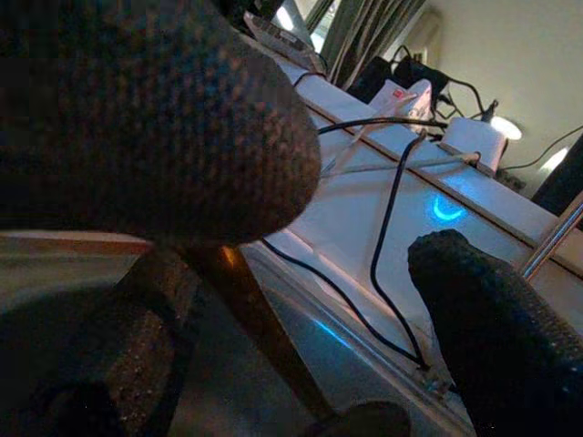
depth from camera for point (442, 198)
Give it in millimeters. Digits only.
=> 450
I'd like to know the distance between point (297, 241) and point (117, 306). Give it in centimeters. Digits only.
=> 44.1
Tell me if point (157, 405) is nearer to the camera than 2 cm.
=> no
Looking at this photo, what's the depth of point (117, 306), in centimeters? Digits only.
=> 6.3
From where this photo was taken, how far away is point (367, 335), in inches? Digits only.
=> 16.8
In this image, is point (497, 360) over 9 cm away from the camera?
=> no
